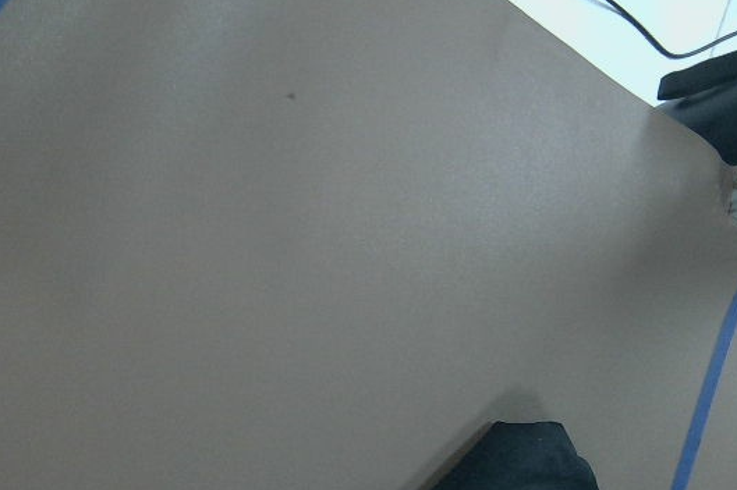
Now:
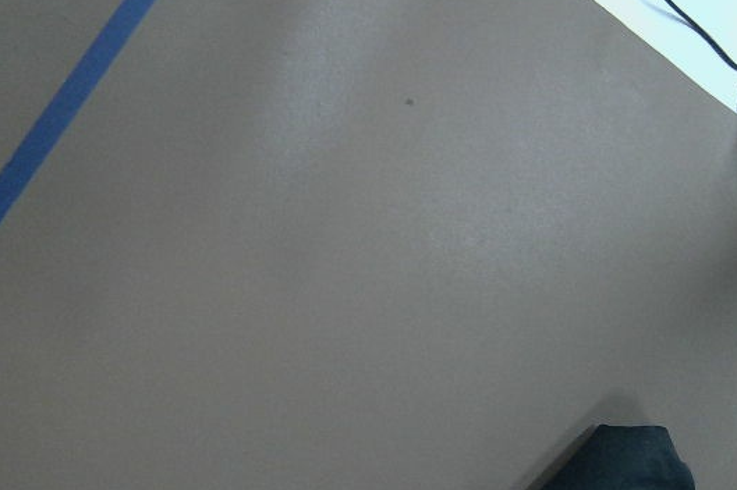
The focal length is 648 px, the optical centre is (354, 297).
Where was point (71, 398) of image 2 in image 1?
out of view
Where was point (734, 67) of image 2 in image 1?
[667, 55]
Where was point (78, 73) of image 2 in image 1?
out of view
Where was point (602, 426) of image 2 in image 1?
[498, 423]
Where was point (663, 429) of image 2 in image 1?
[559, 425]
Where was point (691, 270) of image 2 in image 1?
[596, 262]
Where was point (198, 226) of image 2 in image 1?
[59, 226]
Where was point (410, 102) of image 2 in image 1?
[291, 95]
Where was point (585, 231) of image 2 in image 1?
[482, 224]
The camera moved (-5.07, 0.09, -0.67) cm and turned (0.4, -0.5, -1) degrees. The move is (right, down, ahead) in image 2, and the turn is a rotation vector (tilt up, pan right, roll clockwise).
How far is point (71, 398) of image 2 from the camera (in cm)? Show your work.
Match in image 1: out of view, so can't triangulate
Estimated depth ≈ 24.2 cm
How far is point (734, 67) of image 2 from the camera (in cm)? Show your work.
Match in image 1: (667, 55)
Lens distortion: small
Without the rotation = (667, 55) rotated by (-0.4, 0.5, 1) degrees = (677, 65)
Parallax in x = 677 - 734 = -57 px
Pixels from centre = 677 - 354 = 323 px
Depth = (focal length · move right - pixels from centre · move ahead) / parallax = (648 · (-5.07) - 323 · (-0.67)) / (-57) = (-3285.36 - (-216.41)) / (-57) = -3068.95 / (-57) = 53.8 cm
